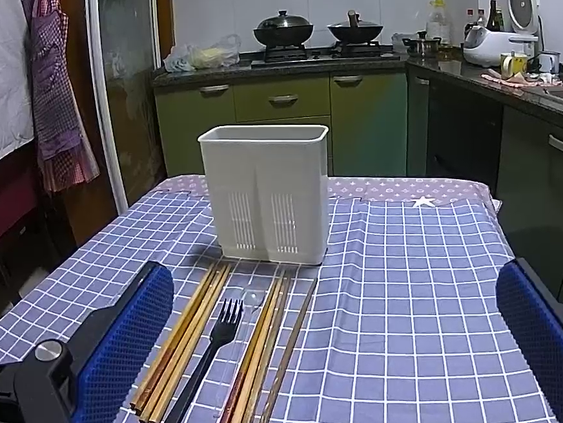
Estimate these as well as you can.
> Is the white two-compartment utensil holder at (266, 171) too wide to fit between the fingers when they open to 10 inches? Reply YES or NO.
NO
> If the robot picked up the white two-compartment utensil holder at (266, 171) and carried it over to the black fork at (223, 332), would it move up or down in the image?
down
